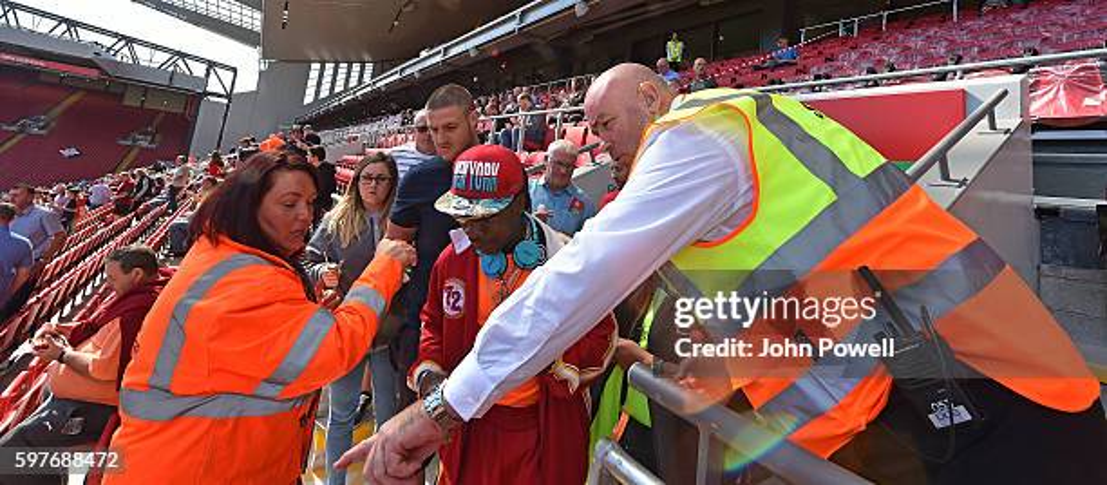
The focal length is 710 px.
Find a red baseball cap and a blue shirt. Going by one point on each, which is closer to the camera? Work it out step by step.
Red baseball cap: pixel (483, 181), depth: about 179.8 cm
Blue shirt: pixel (425, 223), depth: about 247.2 cm
Comparison: 179.8 < 247.2
Closer to the camera: red baseball cap
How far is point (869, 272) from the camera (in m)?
1.071
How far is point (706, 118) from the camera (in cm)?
113.2
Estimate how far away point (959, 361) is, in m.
1.058
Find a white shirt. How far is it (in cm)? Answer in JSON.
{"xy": [610, 259], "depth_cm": 107.3}
